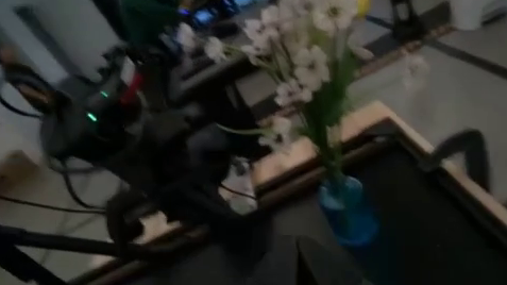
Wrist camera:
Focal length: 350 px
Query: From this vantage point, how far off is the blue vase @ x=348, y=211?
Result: 46.5 cm.
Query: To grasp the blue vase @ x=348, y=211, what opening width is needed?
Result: 6.1 cm.
